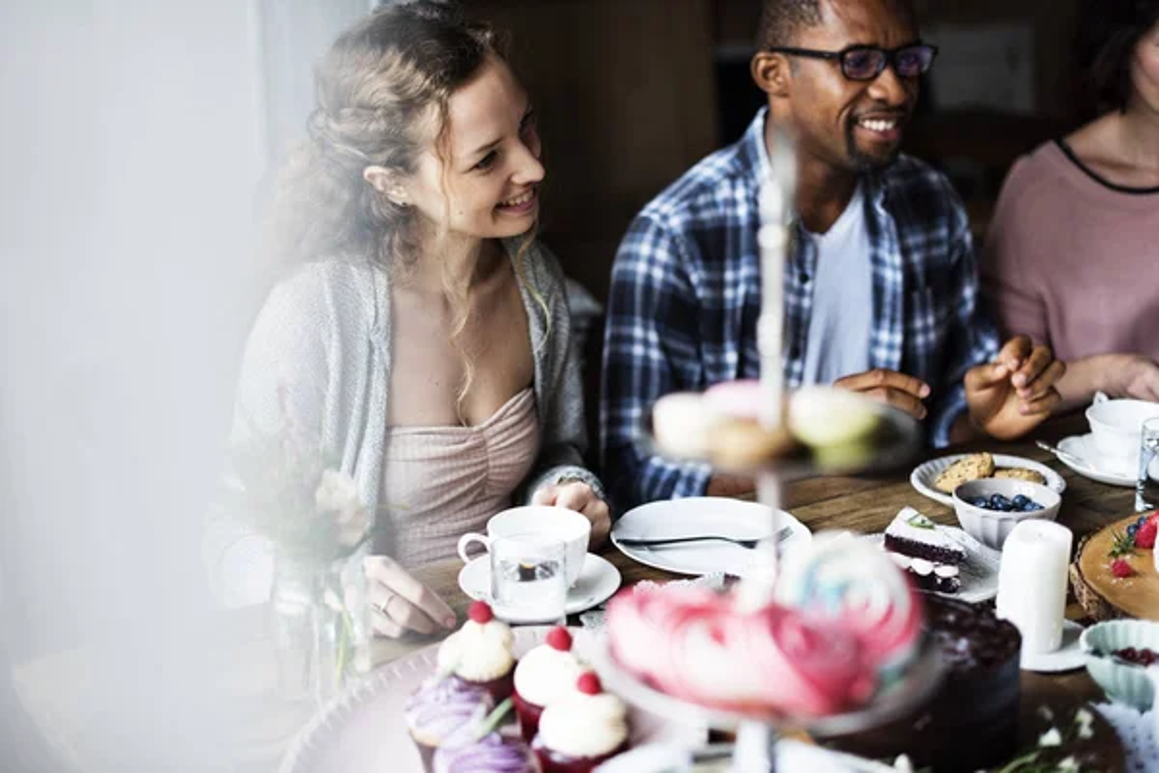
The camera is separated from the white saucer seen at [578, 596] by 1.63m.
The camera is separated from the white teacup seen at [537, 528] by 1.66m.
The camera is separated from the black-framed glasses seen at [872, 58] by 2.18m.
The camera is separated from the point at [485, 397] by 1.98m.
